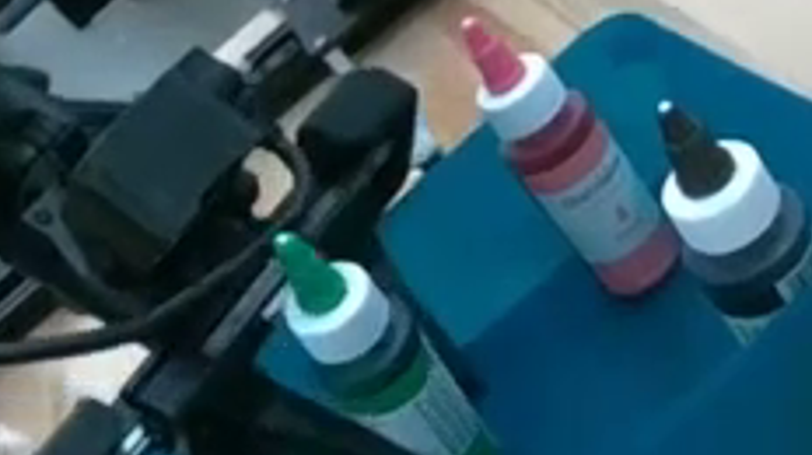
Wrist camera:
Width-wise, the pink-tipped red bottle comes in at 33 mm.
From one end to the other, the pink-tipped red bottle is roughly 116 mm.
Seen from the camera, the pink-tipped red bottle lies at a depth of 385 mm.
